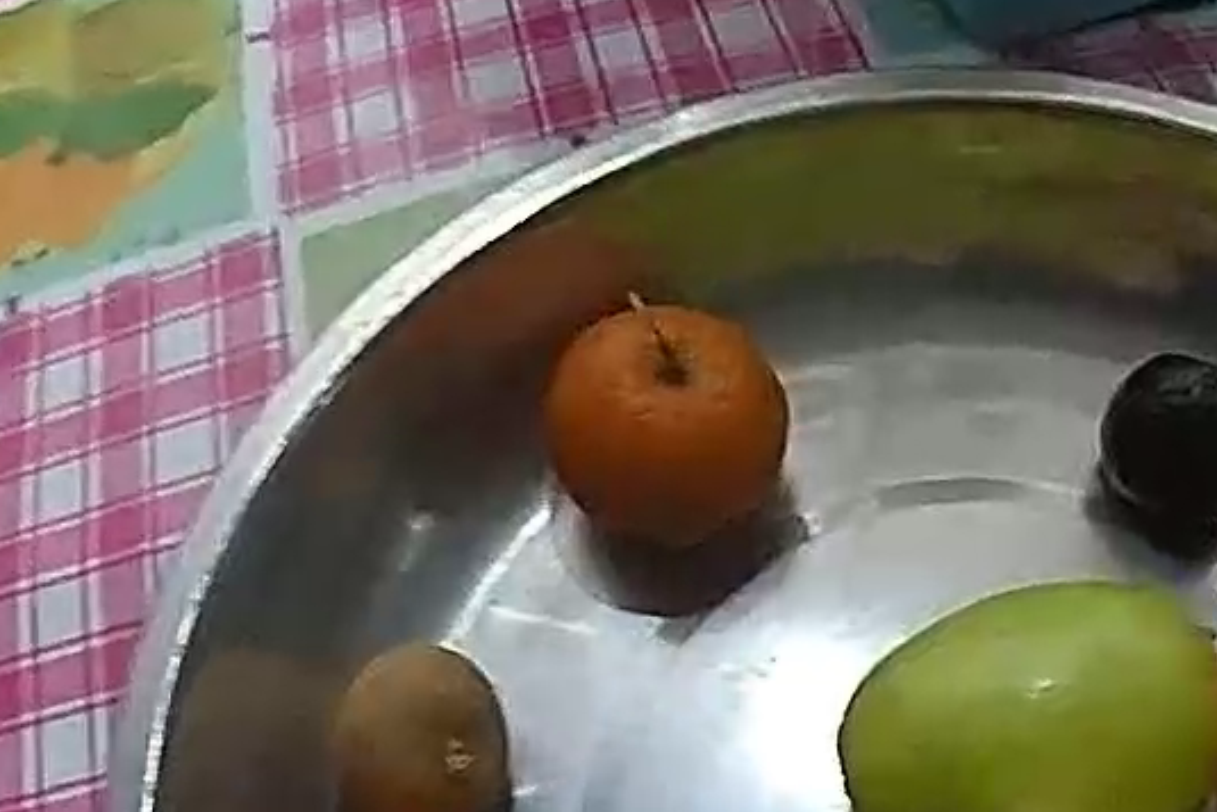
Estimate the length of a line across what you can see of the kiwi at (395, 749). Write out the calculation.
Actual size ≈ 2.5 cm
Opposite edges: (330, 749), (508, 749)
Apparent size = 508 - 330 = 178 px
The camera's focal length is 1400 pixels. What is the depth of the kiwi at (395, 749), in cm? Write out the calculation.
Distance from the camera = focal length * actual size / apparent size = 1400 * 2.5 / 178 = 19.7 cm
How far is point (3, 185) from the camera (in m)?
0.284
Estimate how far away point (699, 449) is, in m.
0.202
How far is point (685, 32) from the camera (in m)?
0.279
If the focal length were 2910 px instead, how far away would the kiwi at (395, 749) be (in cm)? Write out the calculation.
Distance from the camera = focal length * actual size / apparent size = 2910 * 2.5 / 178 = 40.9 cm
